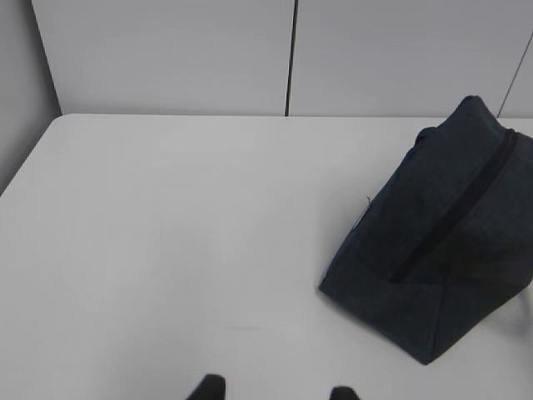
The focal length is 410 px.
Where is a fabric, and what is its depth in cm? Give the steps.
Location: (437, 253)
Opposite edges: (385, 334), (525, 136)
Size in pixels = sqrt((525 - 385)**2 + (334 - 136)**2) = 242 px
Physical size ~ 22.3 cm
Distance from the camera = focal length * physical size / size in pixels = 410 * 22.3 / 242 = 37.8 cm
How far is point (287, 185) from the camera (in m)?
0.614
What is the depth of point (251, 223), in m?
0.545
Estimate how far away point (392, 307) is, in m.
0.397
